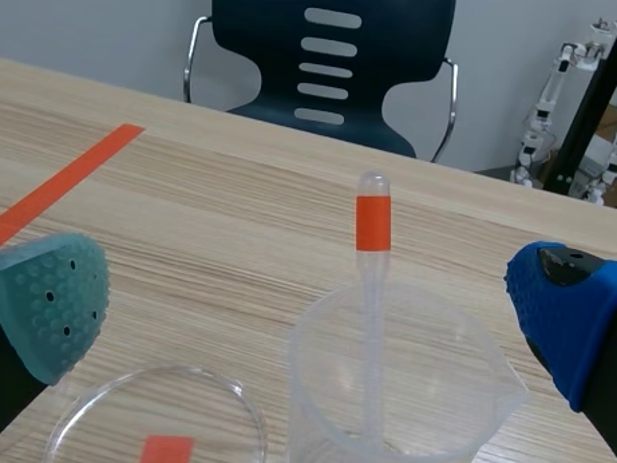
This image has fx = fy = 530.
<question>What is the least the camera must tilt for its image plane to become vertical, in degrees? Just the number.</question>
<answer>38</answer>
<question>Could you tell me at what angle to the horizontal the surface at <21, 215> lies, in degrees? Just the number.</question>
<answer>0</answer>
